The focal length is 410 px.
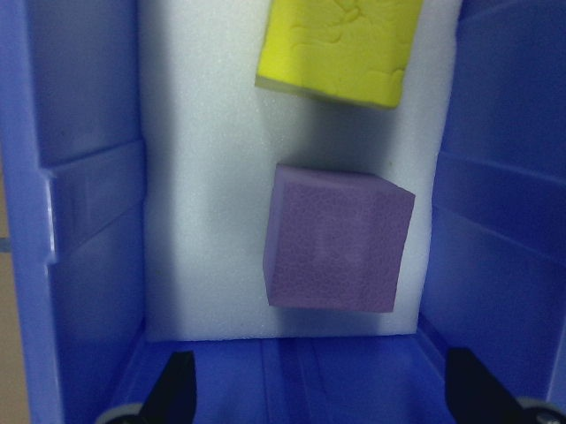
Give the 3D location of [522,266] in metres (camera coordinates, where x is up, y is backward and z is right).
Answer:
(-0.023, -0.175, 0.101)

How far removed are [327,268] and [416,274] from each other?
9.6cm

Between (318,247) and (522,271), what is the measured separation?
87 millimetres

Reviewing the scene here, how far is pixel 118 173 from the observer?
0.189 metres

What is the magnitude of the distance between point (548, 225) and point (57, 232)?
0.181m

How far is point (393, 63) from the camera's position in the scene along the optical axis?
0.559 ft

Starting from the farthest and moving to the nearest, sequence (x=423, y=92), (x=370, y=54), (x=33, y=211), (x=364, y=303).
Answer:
(x=423, y=92), (x=364, y=303), (x=370, y=54), (x=33, y=211)

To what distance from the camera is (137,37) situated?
21.4 centimetres

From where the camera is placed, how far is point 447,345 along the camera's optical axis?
9.12 inches

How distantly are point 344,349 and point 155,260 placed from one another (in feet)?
0.427

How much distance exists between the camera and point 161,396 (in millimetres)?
114

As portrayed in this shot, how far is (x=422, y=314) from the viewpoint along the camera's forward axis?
261 mm

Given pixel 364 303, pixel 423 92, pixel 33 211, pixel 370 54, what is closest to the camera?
pixel 33 211

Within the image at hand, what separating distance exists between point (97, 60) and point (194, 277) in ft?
0.428

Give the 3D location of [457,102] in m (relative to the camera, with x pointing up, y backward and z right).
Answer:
(0.061, -0.227, 0.095)

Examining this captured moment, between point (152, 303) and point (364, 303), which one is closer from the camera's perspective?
point (364, 303)

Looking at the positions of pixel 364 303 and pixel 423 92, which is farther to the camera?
pixel 423 92

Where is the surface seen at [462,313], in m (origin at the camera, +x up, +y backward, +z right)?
(-0.054, -0.218, 0.094)

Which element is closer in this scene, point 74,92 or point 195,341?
point 74,92

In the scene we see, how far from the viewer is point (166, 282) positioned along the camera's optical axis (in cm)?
24.6

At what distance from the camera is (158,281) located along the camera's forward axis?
0.804 ft

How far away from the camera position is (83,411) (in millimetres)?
165

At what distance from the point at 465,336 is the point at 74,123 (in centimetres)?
20.9
